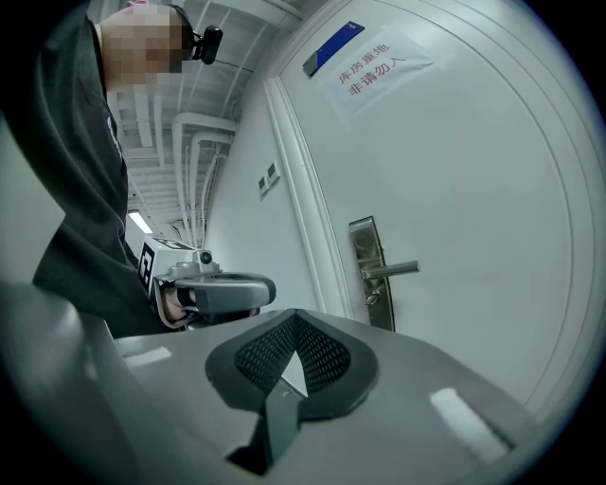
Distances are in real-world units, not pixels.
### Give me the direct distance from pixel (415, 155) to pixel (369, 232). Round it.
21 cm

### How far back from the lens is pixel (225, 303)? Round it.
12 cm

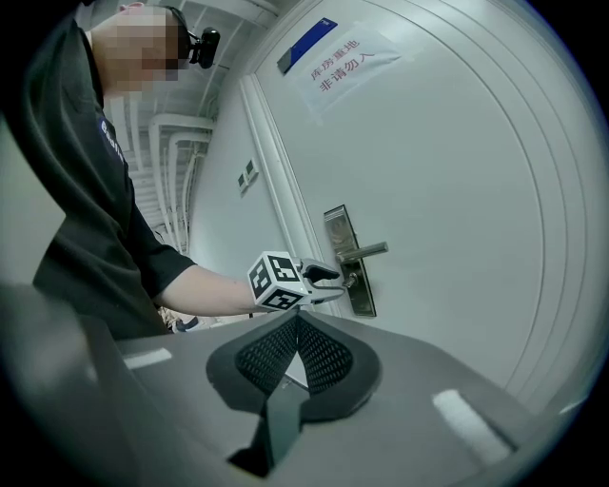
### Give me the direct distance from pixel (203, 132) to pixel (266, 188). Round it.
109 cm

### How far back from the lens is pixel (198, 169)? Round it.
140 cm

